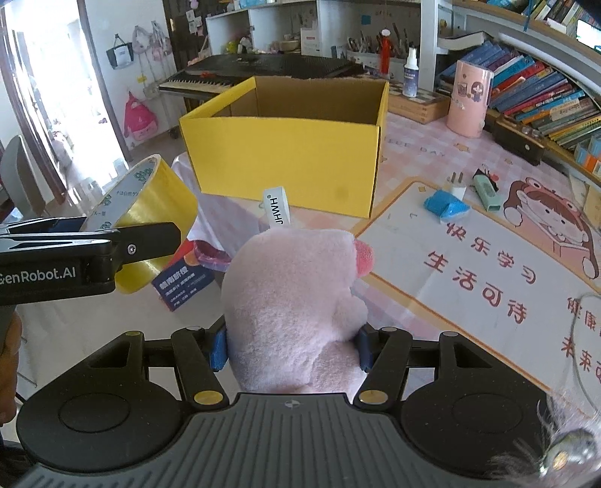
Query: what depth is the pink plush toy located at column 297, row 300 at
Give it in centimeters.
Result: 10.3
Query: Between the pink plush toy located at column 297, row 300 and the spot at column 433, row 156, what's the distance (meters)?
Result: 0.440
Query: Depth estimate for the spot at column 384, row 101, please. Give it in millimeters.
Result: 299
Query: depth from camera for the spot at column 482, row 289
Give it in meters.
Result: 0.240
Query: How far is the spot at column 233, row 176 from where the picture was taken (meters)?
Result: 0.342
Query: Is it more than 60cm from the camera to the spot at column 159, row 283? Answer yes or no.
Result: Yes
